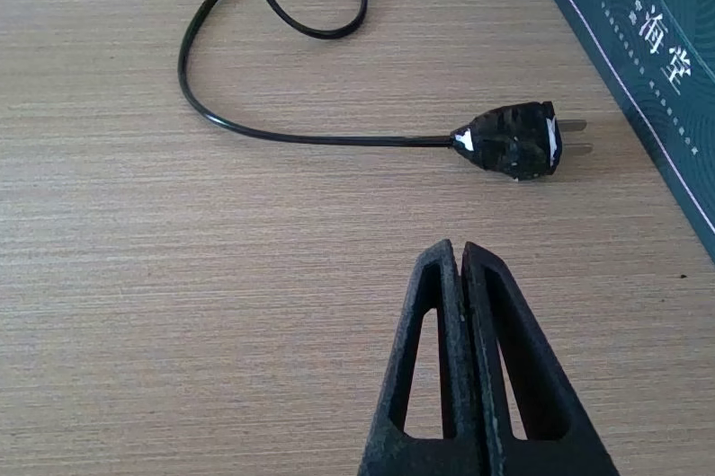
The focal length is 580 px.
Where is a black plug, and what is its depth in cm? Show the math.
Pixel: (509, 141)
Opposite edges: (513, 105), (528, 178)
Size in the image = sqrt((528 - 513)**2 + (178 - 105)**2) = 75 px
Physical size ~ 3.3 cm
Depth = focal length * physical size / size in the image = 580 * 3.3 / 75 = 25.5 cm
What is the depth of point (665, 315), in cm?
24.8
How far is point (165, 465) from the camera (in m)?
0.209
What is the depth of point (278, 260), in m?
0.246
